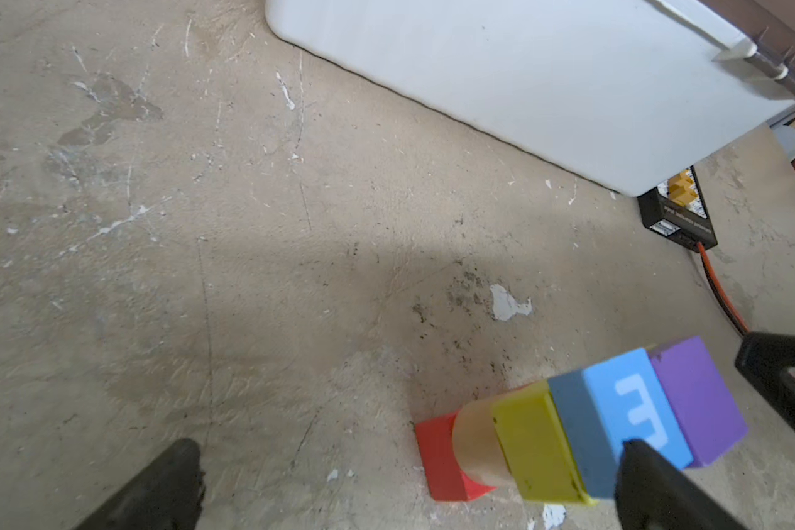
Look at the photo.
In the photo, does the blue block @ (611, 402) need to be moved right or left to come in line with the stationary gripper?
Left
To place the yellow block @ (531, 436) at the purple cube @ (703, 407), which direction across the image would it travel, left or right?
Right
